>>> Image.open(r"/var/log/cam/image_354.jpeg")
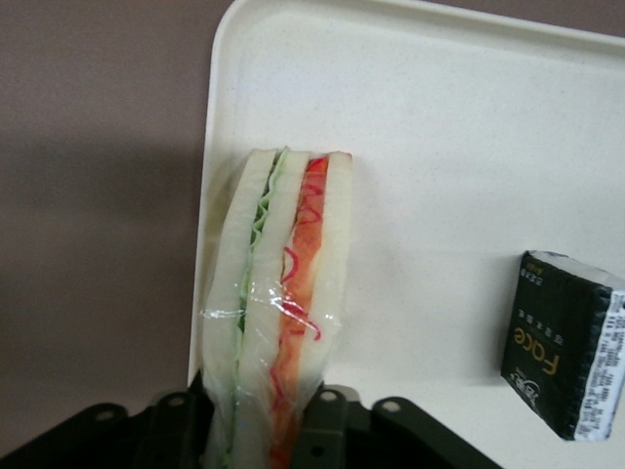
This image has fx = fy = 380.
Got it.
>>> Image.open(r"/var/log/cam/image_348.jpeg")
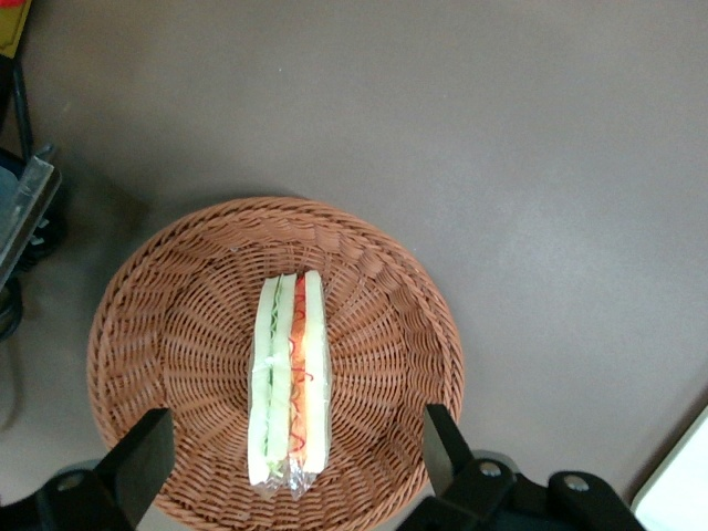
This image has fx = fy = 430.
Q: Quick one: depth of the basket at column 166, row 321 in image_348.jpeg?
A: 36.4 centimetres
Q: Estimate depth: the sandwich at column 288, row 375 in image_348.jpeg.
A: 29.1 centimetres
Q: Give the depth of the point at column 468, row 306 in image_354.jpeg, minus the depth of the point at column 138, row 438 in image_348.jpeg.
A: 8.6 centimetres
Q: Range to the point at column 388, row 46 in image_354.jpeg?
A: 17.6 centimetres
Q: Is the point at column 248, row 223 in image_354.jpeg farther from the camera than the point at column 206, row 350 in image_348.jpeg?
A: no
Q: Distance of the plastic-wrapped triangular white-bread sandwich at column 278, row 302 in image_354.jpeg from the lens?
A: 11.9 centimetres
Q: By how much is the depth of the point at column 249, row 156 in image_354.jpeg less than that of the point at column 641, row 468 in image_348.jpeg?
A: 22.6 centimetres
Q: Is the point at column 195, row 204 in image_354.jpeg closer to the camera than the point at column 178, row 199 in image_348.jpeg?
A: yes
